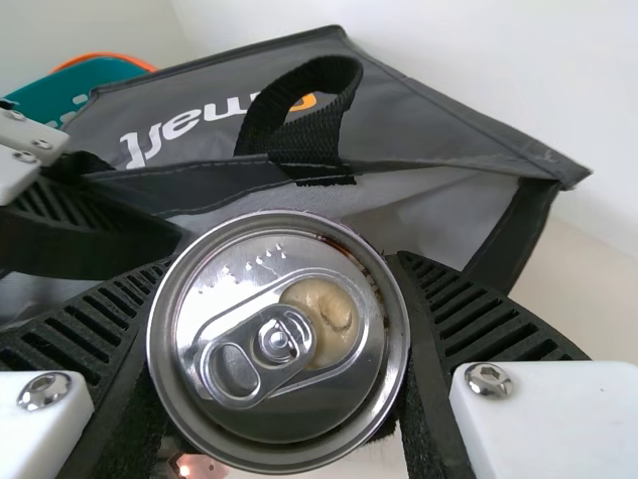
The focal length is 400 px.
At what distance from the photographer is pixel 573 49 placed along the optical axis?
0.950 ft

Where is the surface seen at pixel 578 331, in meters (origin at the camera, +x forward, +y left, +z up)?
(0.333, -0.220, -0.078)

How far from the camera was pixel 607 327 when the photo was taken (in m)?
0.33

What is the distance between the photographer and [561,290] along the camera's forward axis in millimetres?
355

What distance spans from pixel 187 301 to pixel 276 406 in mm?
29

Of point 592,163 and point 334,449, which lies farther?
point 592,163

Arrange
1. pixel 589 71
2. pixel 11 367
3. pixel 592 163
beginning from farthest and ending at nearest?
pixel 592 163 > pixel 589 71 > pixel 11 367

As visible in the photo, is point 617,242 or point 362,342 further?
point 617,242

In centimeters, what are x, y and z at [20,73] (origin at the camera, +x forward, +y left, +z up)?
(60.9, 46.4, 25.9)

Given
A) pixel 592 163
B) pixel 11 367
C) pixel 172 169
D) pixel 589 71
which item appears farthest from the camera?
pixel 592 163

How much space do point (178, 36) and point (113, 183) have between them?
703mm

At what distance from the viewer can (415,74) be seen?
41.3 centimetres

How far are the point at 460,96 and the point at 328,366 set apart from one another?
0.38 meters

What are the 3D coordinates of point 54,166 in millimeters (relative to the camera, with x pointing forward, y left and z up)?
(165, 111, 31)

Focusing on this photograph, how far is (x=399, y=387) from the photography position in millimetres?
81

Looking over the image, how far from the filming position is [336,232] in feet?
0.28

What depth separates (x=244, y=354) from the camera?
3.18 inches

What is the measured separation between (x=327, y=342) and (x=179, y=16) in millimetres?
813

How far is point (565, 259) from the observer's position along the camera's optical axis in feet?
1.22

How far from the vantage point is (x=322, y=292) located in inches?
3.35

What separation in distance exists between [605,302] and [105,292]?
394 mm

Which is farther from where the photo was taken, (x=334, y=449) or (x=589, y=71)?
(x=589, y=71)

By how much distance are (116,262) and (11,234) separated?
3.8 centimetres
